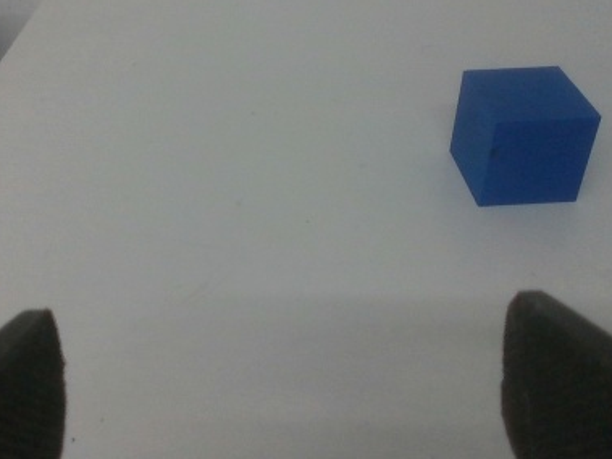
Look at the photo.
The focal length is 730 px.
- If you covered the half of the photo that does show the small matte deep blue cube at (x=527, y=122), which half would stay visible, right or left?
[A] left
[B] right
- [A] left
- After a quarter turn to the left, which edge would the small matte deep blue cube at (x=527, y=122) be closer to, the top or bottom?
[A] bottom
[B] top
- [B] top
